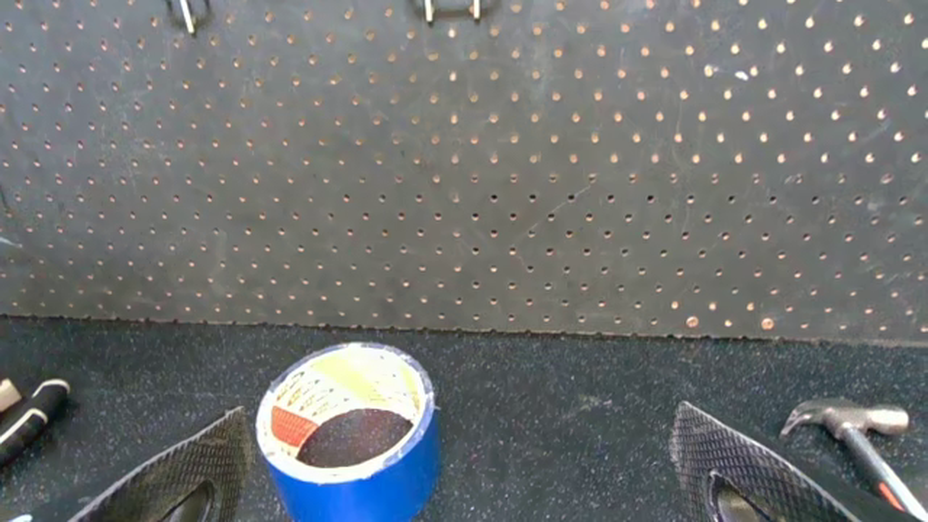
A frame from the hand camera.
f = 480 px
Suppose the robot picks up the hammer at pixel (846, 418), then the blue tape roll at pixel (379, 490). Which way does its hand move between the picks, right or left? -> left
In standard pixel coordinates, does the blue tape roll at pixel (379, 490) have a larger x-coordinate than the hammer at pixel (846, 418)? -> no
